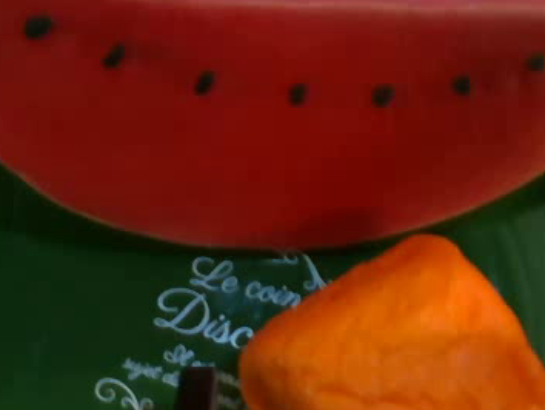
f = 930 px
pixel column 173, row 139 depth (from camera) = 19.2 cm
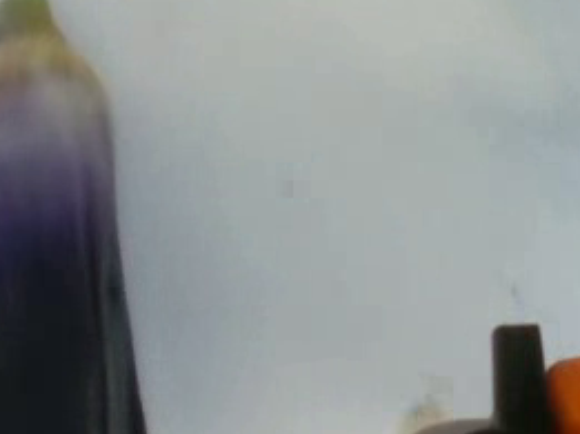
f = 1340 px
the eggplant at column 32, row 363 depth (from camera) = 27.6 cm
